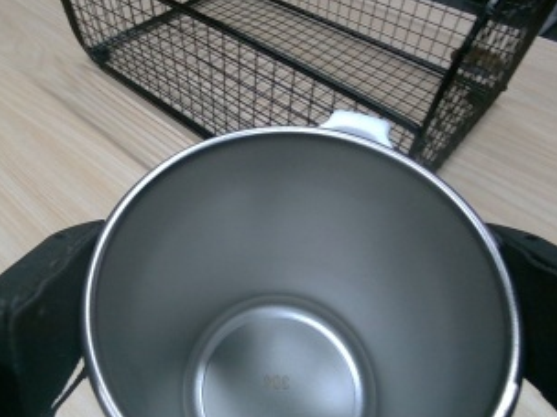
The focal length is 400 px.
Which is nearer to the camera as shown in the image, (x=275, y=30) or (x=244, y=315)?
(x=244, y=315)

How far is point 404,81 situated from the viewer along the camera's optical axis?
36.0 cm

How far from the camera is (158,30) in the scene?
0.405 meters

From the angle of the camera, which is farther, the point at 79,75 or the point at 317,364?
the point at 79,75

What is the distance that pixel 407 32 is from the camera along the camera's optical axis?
392mm

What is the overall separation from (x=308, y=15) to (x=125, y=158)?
0.845ft

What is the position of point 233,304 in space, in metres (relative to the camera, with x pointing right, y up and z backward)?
(-0.012, -0.025, -0.104)

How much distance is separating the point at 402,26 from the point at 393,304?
0.352m

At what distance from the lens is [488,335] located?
7.8 centimetres

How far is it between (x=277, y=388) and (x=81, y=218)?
0.698 feet

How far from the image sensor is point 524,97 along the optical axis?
1.160 ft

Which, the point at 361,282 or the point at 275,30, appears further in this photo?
the point at 275,30

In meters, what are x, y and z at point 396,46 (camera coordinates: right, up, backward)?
(0.114, 0.158, -0.396)

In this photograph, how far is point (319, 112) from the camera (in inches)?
12.78

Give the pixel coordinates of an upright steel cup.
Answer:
(301, 295)

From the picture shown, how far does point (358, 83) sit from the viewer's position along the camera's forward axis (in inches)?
14.01

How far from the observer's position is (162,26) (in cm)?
41.1

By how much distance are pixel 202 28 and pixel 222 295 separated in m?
0.376
